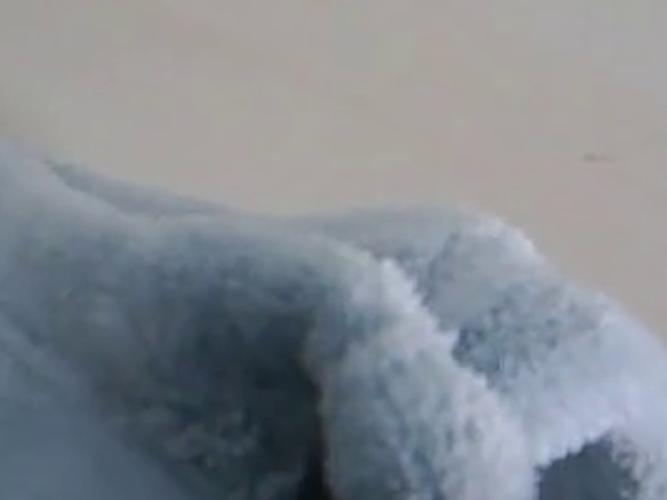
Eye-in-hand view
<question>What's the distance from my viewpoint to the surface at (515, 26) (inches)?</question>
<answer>14.7 inches</answer>
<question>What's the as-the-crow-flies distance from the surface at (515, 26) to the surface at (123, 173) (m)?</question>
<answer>0.126 meters</answer>
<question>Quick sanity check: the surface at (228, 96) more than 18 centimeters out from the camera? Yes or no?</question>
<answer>yes</answer>
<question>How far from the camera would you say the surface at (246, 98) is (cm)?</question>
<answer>36.7 centimeters</answer>
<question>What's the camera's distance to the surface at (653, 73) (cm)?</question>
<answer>36.7 centimeters</answer>
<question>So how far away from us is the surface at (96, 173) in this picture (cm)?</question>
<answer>36.0 centimeters</answer>
